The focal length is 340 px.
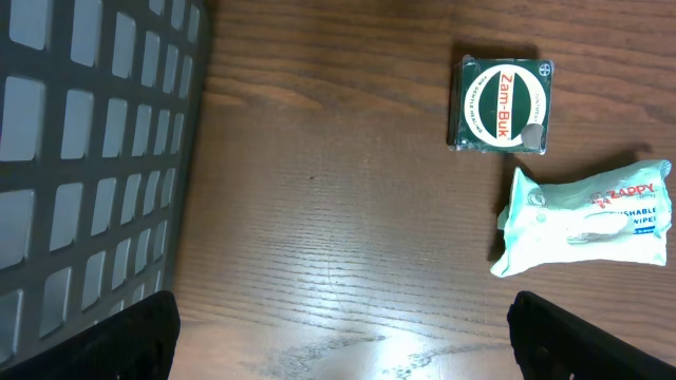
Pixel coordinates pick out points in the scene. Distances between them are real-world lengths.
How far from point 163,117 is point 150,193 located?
0.161ft

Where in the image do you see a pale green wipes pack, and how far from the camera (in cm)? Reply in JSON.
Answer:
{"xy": [586, 215], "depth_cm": 22.5}

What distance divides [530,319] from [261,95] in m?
0.239

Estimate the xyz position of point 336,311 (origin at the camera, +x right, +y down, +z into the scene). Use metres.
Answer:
(-0.004, 0.099, 0.280)

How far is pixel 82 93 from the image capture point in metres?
0.140

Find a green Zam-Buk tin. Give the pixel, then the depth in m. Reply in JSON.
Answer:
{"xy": [502, 103], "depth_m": 0.233}

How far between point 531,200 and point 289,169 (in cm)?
17.5

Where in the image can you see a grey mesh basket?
[86, 158]

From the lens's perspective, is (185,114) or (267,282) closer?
(185,114)

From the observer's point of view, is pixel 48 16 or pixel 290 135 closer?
pixel 48 16

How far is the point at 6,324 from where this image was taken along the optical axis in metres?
0.122

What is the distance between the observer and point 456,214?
0.266m

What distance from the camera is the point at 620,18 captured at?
0.245 metres

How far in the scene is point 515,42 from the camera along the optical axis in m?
0.251

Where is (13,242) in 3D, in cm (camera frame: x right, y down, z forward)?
(-11.5, 1.8, 11.9)

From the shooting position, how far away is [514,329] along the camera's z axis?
8.9 centimetres

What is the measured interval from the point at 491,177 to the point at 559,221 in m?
0.055

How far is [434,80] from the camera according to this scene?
25.7 cm

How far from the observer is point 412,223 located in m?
0.269
